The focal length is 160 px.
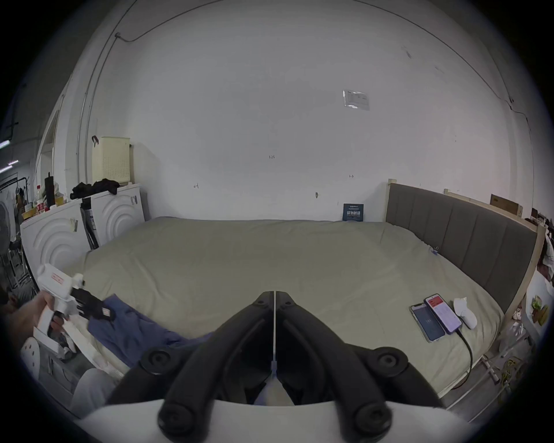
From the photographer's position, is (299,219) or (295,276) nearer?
(295,276)

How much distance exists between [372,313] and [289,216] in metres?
1.005

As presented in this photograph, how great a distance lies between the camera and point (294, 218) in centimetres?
131.1

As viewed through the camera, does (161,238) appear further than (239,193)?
No

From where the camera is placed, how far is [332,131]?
42.70 inches

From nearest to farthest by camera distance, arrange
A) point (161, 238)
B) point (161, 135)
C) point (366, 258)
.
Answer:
point (366, 258) < point (161, 238) < point (161, 135)

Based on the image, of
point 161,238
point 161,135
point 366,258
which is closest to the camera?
point 366,258

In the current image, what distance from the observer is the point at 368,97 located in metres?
0.959

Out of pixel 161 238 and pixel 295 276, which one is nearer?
pixel 295 276

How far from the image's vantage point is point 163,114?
1.083 metres

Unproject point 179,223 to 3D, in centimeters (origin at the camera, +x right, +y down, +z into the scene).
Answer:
(-79.1, 1.2, 118.6)

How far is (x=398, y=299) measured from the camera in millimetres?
390

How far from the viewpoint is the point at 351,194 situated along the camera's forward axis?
4.007ft

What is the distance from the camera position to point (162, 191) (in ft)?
4.319

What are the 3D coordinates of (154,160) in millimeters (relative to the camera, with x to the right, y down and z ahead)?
(-1182, -590, 1227)

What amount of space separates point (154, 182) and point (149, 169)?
15.3cm

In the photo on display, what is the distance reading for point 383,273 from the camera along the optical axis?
521 mm

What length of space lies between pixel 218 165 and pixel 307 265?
40.93 inches

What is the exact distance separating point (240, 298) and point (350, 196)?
1131 millimetres

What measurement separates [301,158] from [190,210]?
3.443ft

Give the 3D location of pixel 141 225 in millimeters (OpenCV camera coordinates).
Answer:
(-1195, 28, 1132)

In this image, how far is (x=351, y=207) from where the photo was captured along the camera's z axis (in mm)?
1247

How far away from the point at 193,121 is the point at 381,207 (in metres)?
1.776
